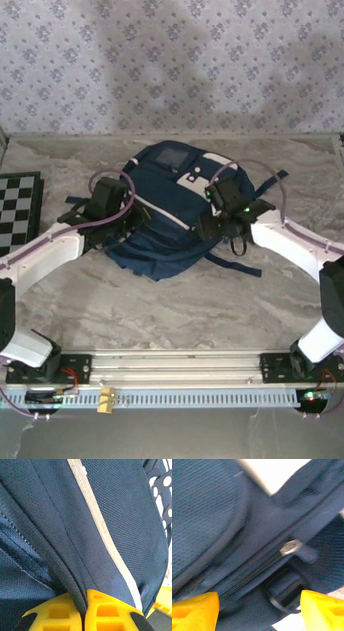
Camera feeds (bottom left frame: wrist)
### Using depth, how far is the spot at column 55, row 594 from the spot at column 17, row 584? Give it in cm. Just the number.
2.1

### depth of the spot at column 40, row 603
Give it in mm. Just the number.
77

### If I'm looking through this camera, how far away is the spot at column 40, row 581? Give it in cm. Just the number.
7.3

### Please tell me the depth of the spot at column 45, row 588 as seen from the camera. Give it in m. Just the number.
0.076

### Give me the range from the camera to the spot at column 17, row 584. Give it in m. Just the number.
0.069

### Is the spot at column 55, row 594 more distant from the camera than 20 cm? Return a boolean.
false

